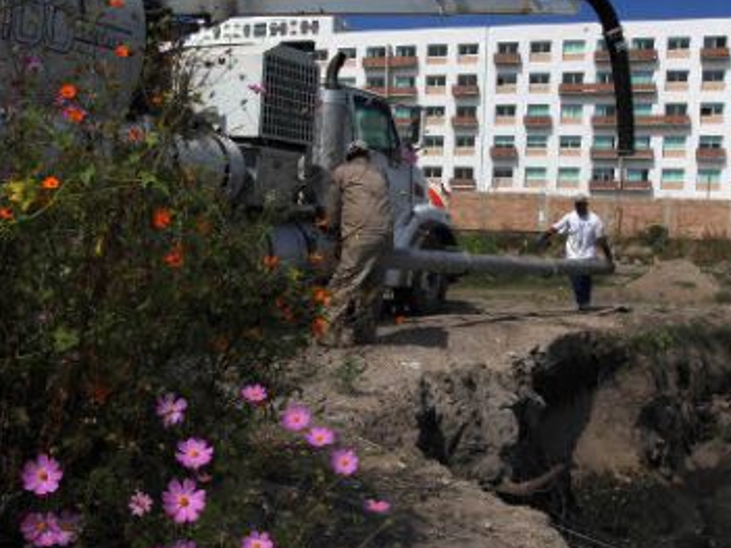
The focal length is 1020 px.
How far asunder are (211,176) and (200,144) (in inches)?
196

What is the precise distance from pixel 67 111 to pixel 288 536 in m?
1.37

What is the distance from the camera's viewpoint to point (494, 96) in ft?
228

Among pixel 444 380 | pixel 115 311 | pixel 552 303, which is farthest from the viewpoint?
pixel 552 303

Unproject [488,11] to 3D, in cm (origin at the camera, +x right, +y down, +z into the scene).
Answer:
(146, -313, 1228)

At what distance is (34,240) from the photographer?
8.35 feet

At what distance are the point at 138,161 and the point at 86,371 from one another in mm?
574

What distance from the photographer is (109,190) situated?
261 centimetres

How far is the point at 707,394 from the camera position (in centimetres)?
1255

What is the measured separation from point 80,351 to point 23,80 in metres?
1.00

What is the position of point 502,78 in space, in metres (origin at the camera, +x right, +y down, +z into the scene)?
(9.26, -13.23, 69.58)

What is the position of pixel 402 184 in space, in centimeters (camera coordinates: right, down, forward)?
(42, -100, 1147)

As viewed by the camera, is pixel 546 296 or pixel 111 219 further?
pixel 546 296

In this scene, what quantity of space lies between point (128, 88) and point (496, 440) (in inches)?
188

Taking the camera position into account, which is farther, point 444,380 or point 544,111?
point 544,111

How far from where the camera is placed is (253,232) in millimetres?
3171

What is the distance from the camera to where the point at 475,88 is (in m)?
69.8

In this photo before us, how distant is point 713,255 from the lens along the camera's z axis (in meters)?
31.3

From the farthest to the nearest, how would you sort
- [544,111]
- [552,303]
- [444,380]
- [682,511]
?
[544,111]
[552,303]
[682,511]
[444,380]

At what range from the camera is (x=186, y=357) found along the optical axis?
3.00 m

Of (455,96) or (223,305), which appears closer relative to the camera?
(223,305)

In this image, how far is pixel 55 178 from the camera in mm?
2502

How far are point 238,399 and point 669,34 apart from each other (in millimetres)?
68258
